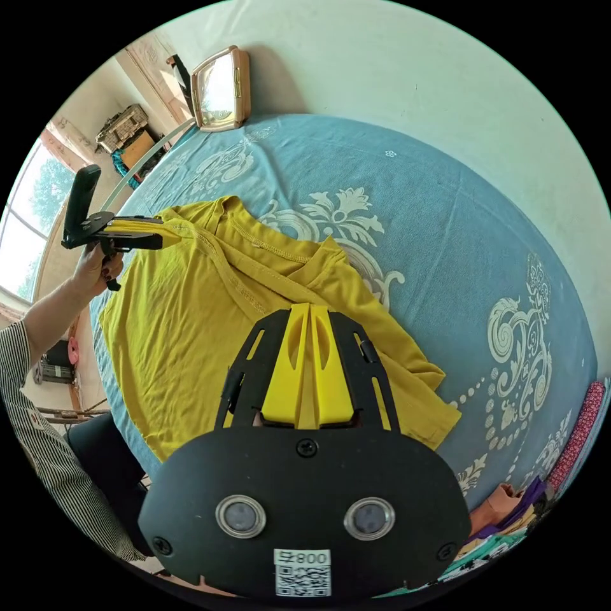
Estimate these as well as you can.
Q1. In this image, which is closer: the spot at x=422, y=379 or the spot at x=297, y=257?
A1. The spot at x=422, y=379.

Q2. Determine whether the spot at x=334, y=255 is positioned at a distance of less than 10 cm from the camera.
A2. No.

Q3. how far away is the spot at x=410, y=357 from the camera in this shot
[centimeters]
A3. 18.4 cm.

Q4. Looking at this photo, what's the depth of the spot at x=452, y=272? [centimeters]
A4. 20.3 cm.

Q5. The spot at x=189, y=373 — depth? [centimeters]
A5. 23.2 cm.

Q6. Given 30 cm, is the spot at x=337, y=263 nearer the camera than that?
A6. Yes.

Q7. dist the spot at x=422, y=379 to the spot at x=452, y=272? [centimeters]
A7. 15.9 cm.

